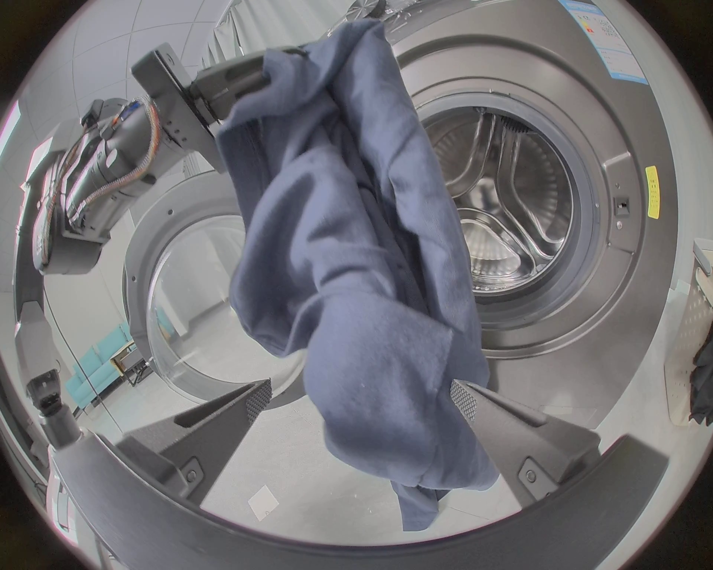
1. which is deeper the spot at (527, 298) or the spot at (481, 269)
The spot at (481, 269).
2. Can you tell how far the spot at (470, 192) is from the camera?
Around 42.2 centimeters.
3. distance camera the spot at (516, 193)
Around 34.8 centimeters.
4. Order the spot at (482, 174) and the spot at (292, 447) by distance to the camera: which is closest?
The spot at (482, 174).
